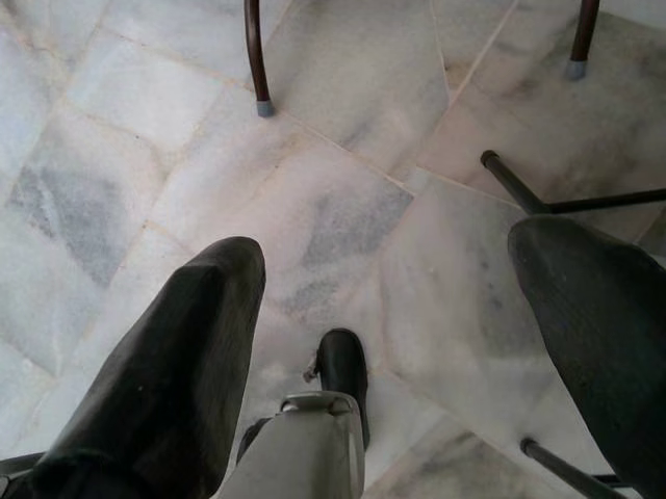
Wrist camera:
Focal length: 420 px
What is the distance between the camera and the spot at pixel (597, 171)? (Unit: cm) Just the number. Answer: 62.1
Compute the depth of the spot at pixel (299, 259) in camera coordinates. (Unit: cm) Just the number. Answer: 65.7
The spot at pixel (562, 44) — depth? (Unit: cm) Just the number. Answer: 62.8
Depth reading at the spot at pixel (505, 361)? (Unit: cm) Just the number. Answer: 61.9
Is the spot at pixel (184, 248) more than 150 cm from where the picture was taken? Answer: No
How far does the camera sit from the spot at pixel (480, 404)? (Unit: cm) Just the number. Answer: 62.2
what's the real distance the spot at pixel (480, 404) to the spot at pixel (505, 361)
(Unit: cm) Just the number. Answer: 7.5
